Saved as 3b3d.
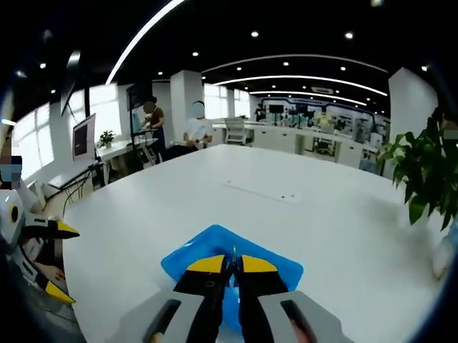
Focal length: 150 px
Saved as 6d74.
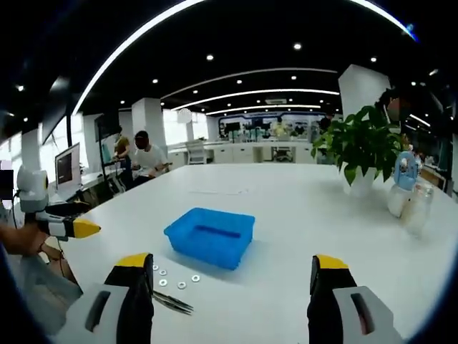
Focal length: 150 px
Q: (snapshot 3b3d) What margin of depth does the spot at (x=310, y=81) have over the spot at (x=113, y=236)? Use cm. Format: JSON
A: {"value_cm": 310.0}
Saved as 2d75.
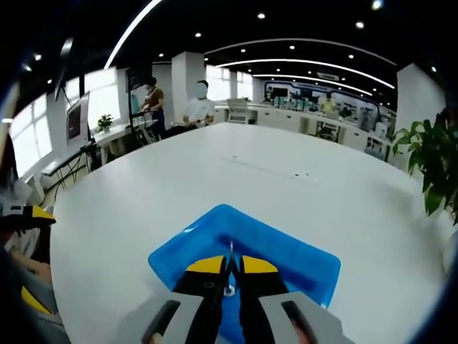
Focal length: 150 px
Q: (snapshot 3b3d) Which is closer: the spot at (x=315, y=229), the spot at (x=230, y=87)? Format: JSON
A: {"value": "spot at (x=315, y=229)"}
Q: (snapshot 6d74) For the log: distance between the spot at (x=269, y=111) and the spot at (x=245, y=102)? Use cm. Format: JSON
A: {"value_cm": 88.3}
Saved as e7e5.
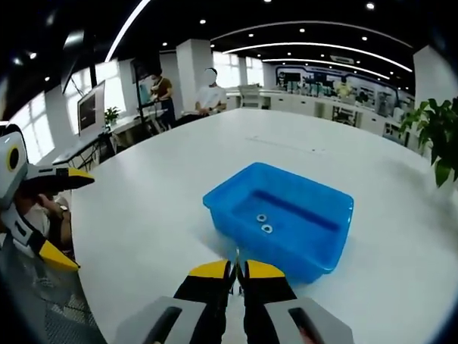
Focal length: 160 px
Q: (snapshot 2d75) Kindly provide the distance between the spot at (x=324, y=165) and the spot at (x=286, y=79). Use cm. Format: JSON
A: {"value_cm": 598.6}
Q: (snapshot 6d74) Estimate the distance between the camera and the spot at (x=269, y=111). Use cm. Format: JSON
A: {"value_cm": 463.0}
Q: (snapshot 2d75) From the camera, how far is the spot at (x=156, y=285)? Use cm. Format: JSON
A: {"value_cm": 14.7}
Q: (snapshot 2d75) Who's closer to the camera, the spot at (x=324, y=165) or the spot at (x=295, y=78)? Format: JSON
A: {"value": "spot at (x=324, y=165)"}
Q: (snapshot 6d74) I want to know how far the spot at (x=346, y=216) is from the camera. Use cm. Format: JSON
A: {"value_cm": 34.5}
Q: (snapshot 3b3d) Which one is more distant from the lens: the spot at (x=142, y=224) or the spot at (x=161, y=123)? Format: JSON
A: {"value": "spot at (x=161, y=123)"}
